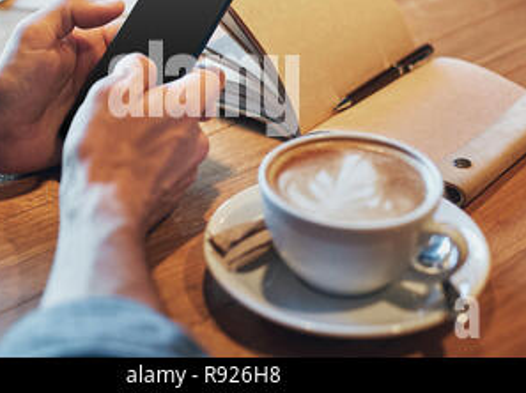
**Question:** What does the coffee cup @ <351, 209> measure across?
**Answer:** roughly 4.6 inches

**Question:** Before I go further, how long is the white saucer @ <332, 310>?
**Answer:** Around 6.0 inches, longest side.

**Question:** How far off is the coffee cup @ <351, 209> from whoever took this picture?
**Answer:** That's 27.0 inches.

